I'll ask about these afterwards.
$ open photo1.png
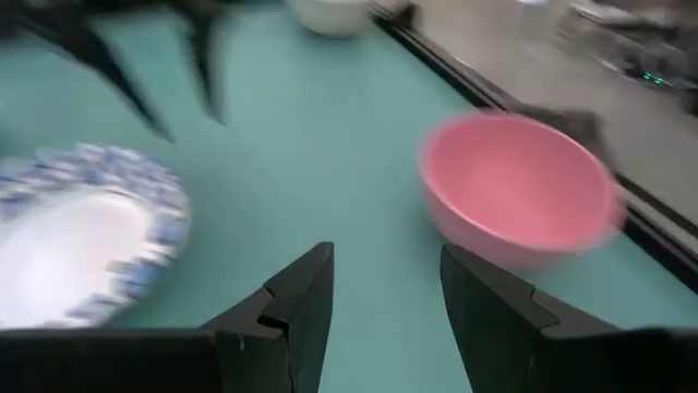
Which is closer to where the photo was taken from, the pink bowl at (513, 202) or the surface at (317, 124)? The pink bowl at (513, 202).
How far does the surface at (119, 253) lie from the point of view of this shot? Approx. 0.271 m.
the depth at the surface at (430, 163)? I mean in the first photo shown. Approx. 0.301 m.
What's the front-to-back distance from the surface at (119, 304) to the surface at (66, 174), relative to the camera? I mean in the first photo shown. Approx. 0.080 m.
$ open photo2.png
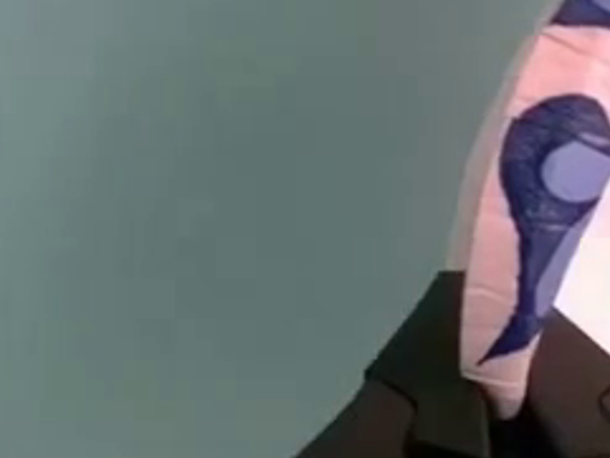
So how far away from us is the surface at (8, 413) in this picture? Approx. 0.160 m.
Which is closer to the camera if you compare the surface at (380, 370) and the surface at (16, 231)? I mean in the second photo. The surface at (380, 370).
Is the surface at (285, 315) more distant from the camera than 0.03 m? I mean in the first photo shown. Yes.
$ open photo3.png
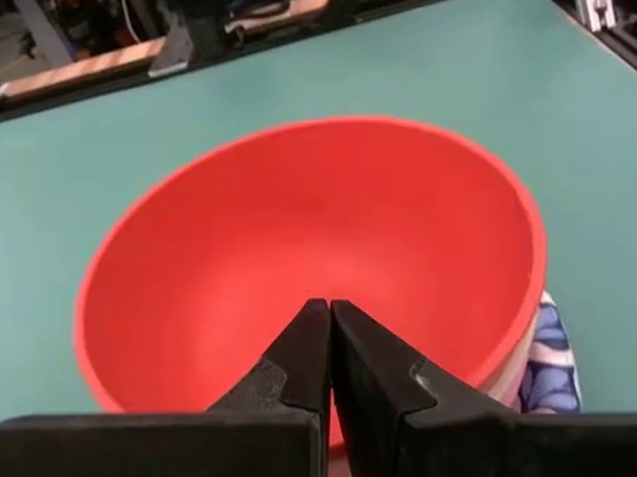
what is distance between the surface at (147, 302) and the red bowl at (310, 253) Approx. 0.079 m.
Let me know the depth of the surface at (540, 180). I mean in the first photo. Approx. 0.325 m.
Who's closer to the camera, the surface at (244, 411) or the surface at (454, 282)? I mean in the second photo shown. The surface at (454, 282).
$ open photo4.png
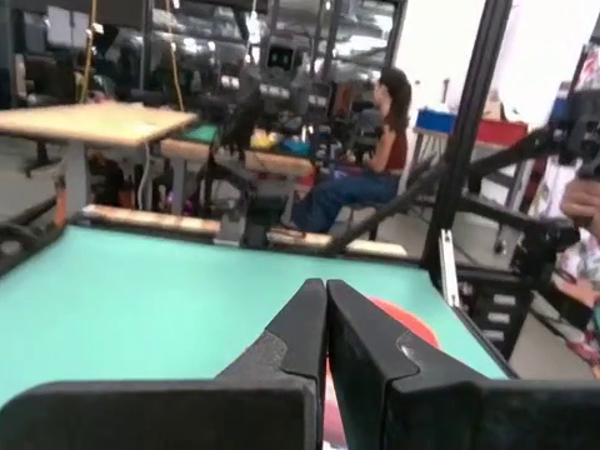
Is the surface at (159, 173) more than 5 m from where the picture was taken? No.
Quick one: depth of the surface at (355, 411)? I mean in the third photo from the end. Approx. 0.071 m.
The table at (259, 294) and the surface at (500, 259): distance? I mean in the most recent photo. Approx. 3.731 m.
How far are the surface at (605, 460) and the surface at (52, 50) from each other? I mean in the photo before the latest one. Approx. 2.279 m.
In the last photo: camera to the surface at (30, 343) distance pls Approx. 0.457 m.
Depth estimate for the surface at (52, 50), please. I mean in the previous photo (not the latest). Approx. 1.837 m.
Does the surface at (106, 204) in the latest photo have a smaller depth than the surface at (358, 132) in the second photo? No.
